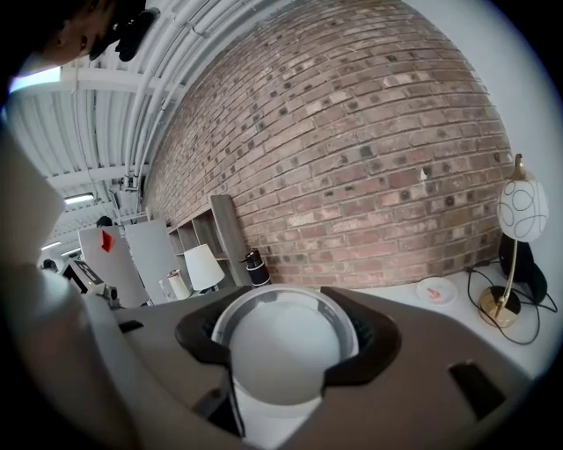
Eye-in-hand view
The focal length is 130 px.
Pixel 302,170 has a depth from the camera of 19.8 inches.
The camera depth at pixel 240,278 is 26.0 inches.
From the viewpoint, pixel 292,199 is farther than pixel 354,303 by approximately 19.2 inches.
The image puts pixel 336,248 at a depth of 19.9 inches.
Pixel 326,152 sits 17.4 inches from the camera.
Pixel 371,211 has a depth from the camera of 16.4 inches.
